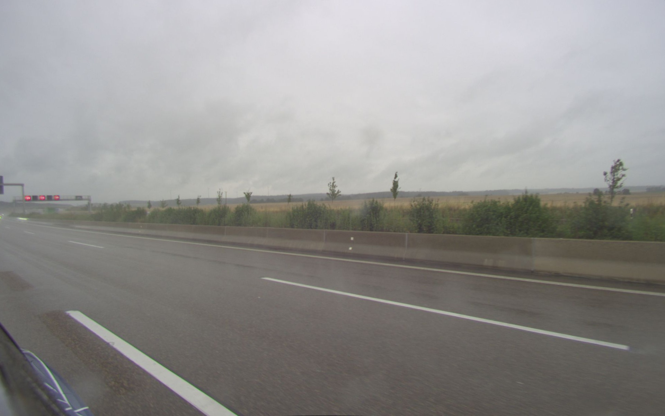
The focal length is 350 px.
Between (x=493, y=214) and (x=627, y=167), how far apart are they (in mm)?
25041

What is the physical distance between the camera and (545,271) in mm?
8230

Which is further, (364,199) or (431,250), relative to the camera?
(364,199)

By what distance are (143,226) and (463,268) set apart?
23.5 meters

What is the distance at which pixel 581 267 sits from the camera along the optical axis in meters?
7.84

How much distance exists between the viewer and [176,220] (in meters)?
22.4

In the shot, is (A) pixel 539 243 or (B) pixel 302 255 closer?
(A) pixel 539 243

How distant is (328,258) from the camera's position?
37.1 ft

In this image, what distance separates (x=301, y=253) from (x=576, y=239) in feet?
29.2

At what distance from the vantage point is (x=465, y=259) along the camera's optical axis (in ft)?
31.3

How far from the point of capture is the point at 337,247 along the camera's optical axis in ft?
41.4

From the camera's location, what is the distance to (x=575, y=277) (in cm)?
779

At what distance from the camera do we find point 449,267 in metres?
9.80

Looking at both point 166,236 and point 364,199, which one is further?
point 166,236

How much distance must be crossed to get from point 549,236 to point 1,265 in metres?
15.2

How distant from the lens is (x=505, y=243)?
9.03m

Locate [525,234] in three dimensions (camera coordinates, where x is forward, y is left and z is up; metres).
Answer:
(8.97, -5.14, -0.69)

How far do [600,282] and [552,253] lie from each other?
1.06 metres

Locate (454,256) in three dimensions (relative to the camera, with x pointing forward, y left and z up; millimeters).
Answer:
(9780, -3593, -1351)

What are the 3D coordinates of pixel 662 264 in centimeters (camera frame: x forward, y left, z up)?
(704, -684, -115)

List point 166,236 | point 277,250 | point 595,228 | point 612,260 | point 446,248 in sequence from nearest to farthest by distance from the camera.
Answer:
point 612,260, point 595,228, point 446,248, point 277,250, point 166,236

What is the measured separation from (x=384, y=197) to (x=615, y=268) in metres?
6.54

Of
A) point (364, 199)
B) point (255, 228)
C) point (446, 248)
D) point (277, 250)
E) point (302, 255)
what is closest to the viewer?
point (446, 248)
